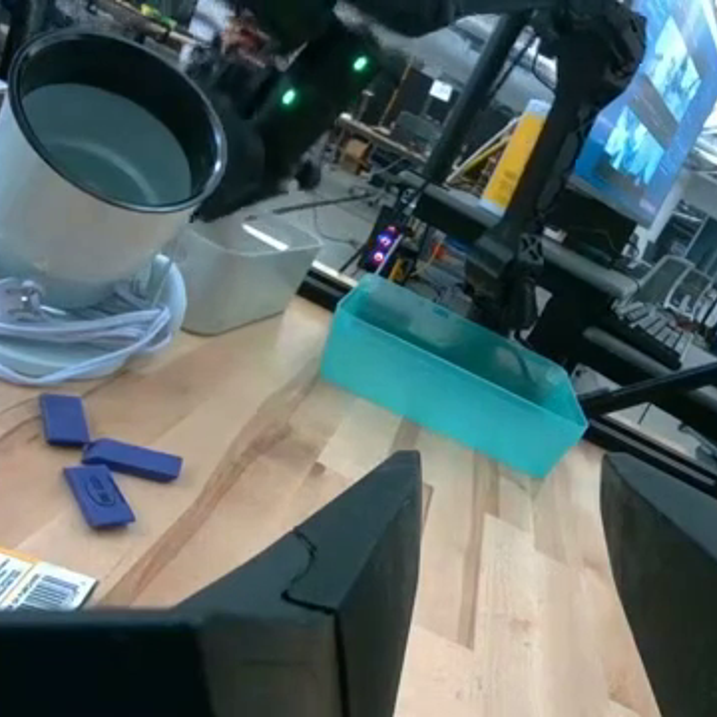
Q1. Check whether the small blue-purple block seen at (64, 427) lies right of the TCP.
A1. No

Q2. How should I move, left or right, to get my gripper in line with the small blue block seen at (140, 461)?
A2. Left.

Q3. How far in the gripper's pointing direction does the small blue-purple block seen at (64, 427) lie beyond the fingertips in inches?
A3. Approximately 7.9 in.

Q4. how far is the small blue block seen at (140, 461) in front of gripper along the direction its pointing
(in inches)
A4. About 7.6 in.

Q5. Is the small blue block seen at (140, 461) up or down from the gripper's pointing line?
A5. Down.

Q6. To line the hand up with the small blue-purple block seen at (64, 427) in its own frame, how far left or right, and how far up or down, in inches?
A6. 8.3 in to the left; 3.4 in down.

